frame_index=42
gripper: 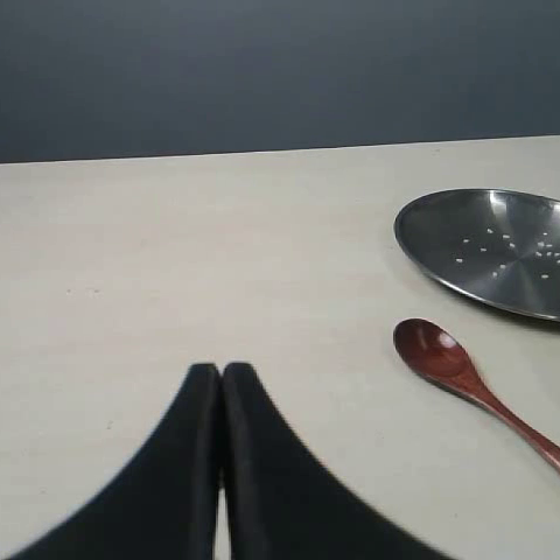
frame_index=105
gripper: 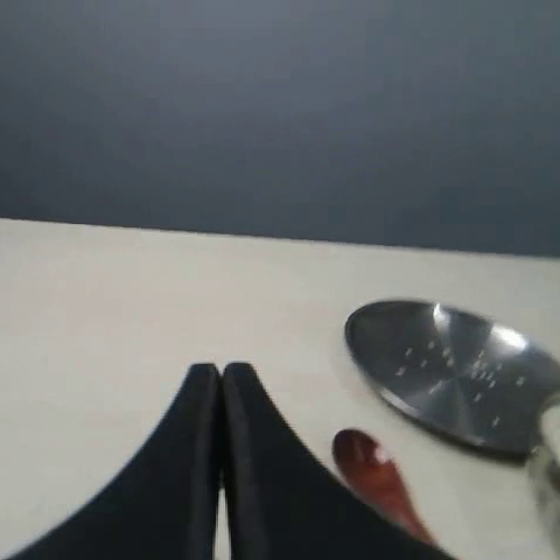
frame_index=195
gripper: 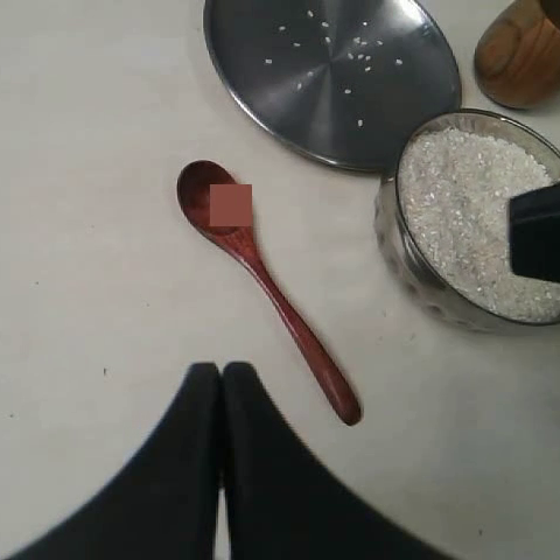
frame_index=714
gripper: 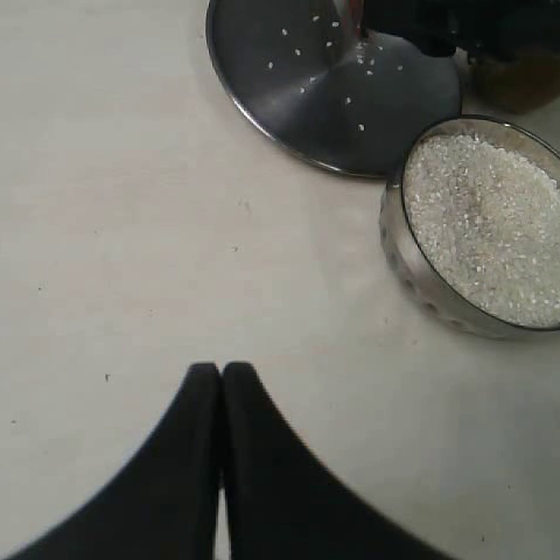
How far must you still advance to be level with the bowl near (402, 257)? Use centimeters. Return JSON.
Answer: {"estimate_cm": 20.4}
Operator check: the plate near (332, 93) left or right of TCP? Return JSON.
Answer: {"estimate": "right"}
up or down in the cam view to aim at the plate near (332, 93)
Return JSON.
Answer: {"estimate": "up"}
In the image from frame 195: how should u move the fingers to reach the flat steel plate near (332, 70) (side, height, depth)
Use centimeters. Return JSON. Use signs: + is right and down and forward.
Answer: {"right_cm": 8.8, "down_cm": -4.9, "forward_cm": 35.2}
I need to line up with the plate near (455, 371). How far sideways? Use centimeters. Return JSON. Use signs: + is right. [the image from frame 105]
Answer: {"right_cm": 21.1}
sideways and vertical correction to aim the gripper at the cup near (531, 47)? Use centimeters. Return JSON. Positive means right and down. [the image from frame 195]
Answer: {"right_cm": 22.1, "down_cm": -6.5}
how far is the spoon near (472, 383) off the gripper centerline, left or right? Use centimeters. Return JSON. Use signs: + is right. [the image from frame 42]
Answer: {"right_cm": 15.6}
